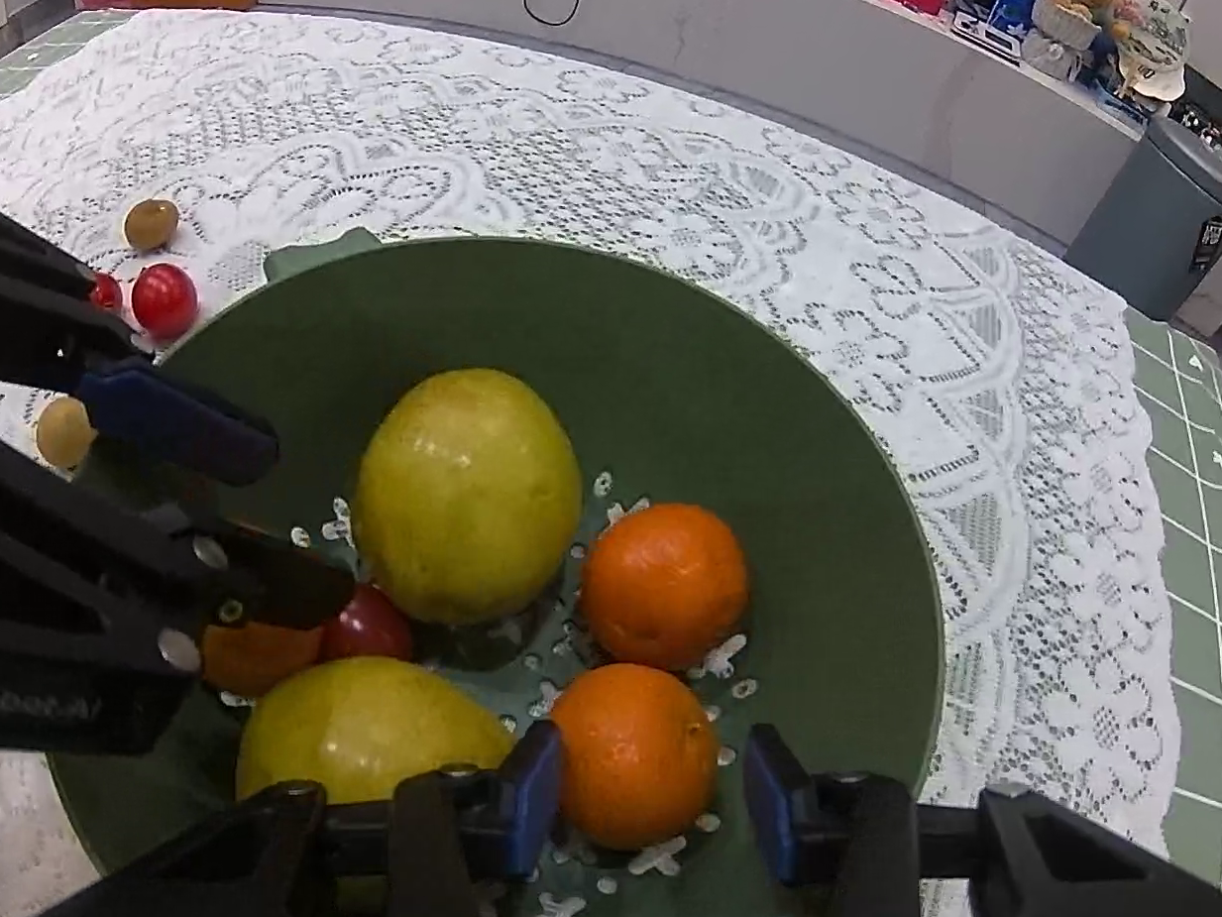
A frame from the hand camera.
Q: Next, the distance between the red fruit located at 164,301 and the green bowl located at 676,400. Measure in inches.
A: 8.3
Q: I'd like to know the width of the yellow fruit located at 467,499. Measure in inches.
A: 2.3
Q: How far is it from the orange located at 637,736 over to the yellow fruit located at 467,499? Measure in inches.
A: 2.7
